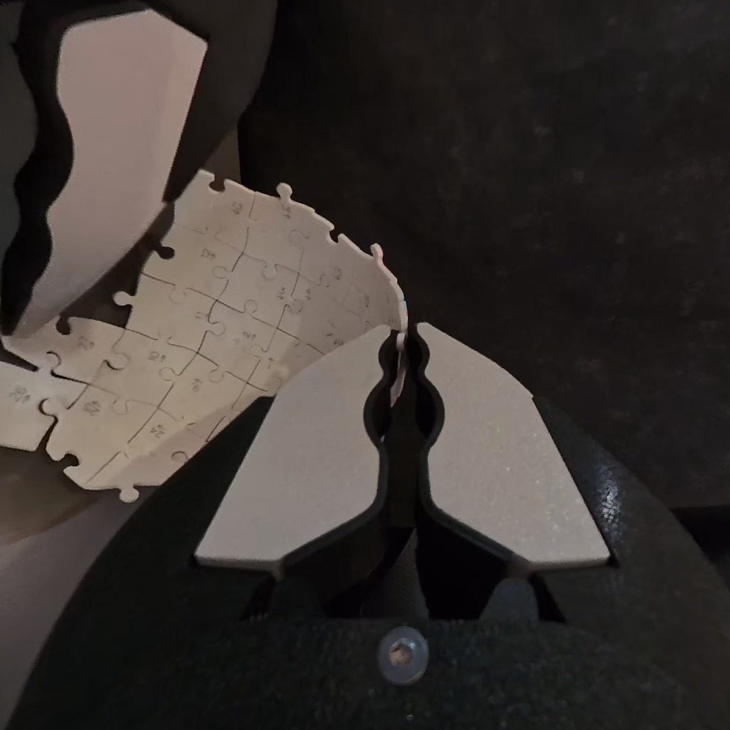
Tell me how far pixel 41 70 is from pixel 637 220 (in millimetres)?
215

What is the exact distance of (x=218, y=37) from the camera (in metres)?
0.102

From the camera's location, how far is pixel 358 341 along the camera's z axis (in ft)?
0.377

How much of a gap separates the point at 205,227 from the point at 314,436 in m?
0.123

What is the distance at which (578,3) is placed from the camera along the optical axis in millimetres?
178

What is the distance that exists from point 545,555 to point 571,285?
0.180 m

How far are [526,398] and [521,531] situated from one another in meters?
0.034

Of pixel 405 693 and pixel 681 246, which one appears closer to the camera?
pixel 405 693

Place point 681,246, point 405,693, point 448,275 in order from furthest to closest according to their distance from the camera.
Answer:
point 448,275
point 681,246
point 405,693

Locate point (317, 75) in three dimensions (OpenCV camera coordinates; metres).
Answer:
(-0.024, -0.159, 0.235)

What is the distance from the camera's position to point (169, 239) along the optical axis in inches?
6.92

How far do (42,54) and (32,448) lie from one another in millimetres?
117

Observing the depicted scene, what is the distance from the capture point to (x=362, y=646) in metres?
0.050

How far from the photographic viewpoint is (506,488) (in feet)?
0.235

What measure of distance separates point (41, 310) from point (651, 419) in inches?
9.91

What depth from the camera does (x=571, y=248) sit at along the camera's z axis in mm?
202

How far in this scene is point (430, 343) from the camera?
0.367 ft

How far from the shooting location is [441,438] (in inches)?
3.25

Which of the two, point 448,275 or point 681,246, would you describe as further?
point 448,275

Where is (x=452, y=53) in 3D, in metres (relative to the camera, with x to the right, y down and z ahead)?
(0.044, -0.154, 0.204)

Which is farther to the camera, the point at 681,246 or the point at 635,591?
the point at 681,246

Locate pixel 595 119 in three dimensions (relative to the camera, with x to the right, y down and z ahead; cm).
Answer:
(10.8, -11.4, 18.4)

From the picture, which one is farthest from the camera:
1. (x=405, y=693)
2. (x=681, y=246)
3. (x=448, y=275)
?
(x=448, y=275)
